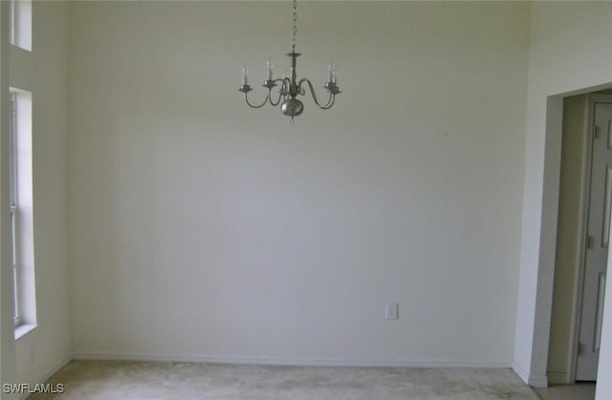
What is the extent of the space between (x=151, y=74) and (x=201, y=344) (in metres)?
2.32

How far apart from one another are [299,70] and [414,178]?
1.30 m

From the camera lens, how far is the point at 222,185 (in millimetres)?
4062

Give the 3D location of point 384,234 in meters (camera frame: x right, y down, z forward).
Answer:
(0.66, 0.29, 4.07)

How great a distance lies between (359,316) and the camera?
4125 mm

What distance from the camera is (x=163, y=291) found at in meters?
4.14

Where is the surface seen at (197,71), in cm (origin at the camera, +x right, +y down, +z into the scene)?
(-90, -106, 402)

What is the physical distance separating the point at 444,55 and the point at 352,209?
1.46 meters

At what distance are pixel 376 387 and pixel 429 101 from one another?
7.62ft

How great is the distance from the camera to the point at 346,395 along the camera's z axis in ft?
11.9

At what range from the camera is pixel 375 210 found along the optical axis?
4.06 meters

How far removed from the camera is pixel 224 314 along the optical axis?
4141 millimetres

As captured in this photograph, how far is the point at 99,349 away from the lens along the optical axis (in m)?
4.17

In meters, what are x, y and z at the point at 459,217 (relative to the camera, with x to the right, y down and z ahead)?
(1.28, 0.15, 4.06)

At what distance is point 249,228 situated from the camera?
4.09 m

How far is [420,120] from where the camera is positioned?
4.02 m

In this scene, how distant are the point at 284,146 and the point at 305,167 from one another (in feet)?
0.81

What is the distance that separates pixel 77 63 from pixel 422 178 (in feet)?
9.86
